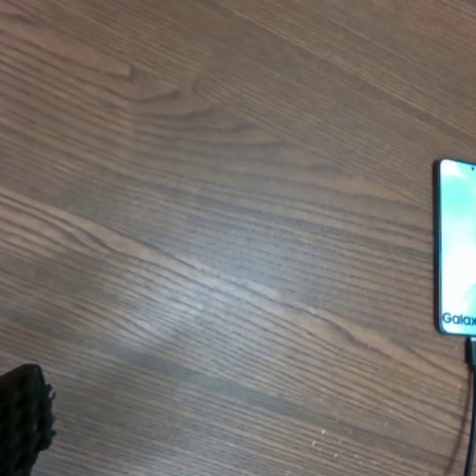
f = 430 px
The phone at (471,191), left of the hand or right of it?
right

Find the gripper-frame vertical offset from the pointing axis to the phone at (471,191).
6.0 cm down

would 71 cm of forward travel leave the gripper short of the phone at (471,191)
nope

